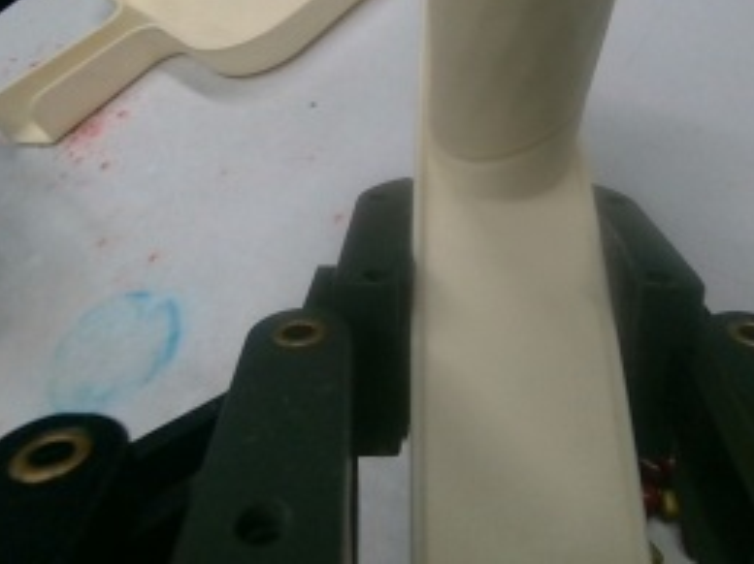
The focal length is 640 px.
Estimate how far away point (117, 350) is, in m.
0.208
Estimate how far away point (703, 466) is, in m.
0.070
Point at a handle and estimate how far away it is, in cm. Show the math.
Position in the image: (39, 109)
Edges: (5, 132), (156, 29)
Apparent size = √((156 − 5)² + (132 − 29)²) = 183 px
Physical size ≈ 8.5 cm
Depth = focal length × physical size ÷ apparent size = 640 × 8.5 ÷ 183 = 29.7 cm
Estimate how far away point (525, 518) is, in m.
0.072
